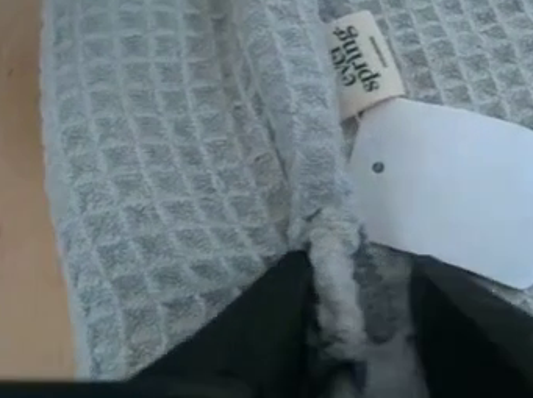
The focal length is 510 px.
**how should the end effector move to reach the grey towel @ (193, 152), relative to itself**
Left 4.1 cm, up 2.2 cm and forward 2.6 cm

